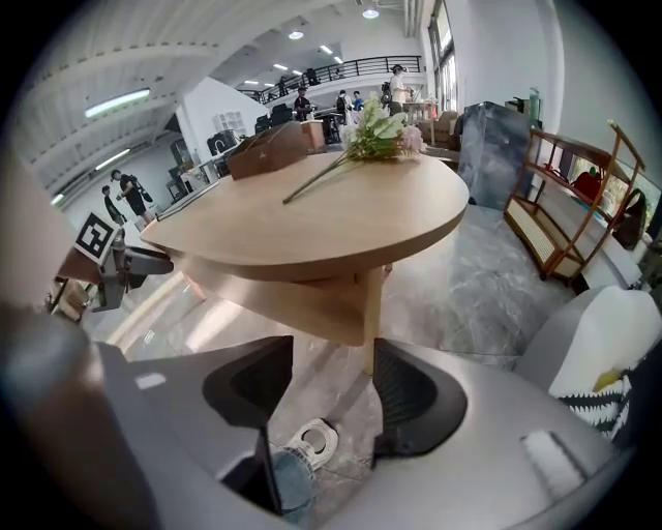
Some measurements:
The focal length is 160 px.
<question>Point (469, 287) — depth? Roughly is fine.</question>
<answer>0.50 m</answer>
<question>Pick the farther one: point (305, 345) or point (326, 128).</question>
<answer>Point (326, 128)</answer>
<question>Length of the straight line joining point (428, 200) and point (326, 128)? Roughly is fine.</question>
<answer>4.72 m</answer>
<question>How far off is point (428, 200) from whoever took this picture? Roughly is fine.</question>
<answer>0.11 m</answer>
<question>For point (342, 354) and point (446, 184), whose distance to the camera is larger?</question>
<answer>Point (342, 354)</answer>
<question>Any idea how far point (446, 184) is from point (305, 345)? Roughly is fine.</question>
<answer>0.53 m</answer>
